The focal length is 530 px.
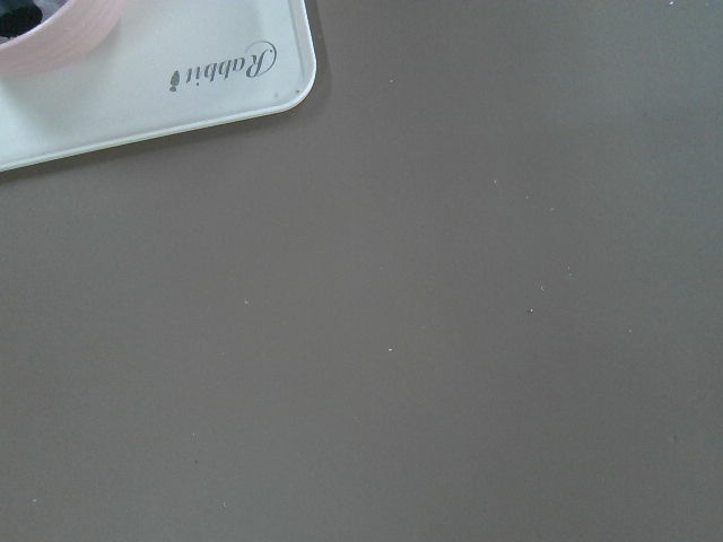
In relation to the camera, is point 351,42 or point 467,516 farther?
point 351,42

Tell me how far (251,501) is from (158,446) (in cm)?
8.0

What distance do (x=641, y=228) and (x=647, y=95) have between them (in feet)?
0.344

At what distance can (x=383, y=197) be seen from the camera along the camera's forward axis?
40.3cm

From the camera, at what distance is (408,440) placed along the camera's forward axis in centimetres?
38.6

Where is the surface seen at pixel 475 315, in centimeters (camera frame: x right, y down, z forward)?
(8.4, 3.1, 39.3)

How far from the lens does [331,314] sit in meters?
0.396

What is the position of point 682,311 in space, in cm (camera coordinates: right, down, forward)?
(23.9, 2.8, 39.0)

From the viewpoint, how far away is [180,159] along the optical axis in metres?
0.409

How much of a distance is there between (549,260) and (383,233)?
0.127 meters

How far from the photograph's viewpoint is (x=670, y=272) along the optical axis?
1.289 ft

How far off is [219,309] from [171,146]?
5.27 inches

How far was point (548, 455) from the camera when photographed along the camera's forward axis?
38.3 centimetres

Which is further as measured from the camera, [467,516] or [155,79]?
[155,79]

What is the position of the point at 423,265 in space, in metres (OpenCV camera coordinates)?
(0.046, -0.006, 0.397)

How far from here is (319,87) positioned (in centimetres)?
41.1

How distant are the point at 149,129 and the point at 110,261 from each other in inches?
4.18

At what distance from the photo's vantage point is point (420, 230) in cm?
40.0

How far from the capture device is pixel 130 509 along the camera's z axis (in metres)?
0.386
